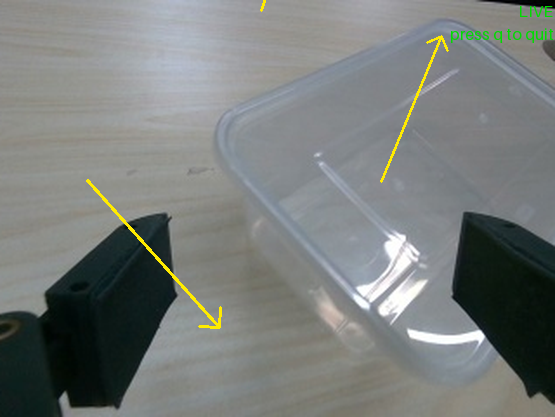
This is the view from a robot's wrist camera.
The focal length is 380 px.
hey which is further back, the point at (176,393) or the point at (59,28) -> The point at (59,28)
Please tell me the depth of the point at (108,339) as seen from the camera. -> 6.8 cm
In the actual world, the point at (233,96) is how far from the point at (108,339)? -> 19.7 cm
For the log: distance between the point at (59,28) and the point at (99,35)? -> 2.4 cm
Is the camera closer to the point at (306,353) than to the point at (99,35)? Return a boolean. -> True
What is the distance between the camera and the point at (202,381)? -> 15.1 cm
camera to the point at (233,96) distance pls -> 24.1 cm
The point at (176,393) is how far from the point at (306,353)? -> 5.6 cm
